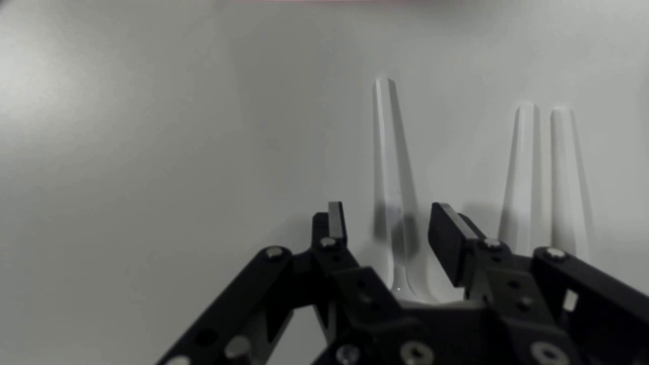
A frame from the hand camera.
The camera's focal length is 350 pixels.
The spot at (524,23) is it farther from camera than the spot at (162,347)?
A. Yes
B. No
B
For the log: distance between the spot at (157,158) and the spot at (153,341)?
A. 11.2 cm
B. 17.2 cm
A
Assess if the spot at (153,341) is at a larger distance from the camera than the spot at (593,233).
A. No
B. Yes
B
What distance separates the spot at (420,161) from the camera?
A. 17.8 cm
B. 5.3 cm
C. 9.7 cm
A
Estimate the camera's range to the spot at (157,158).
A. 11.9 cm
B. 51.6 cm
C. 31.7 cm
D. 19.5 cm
D
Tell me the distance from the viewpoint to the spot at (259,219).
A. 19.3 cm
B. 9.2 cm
A
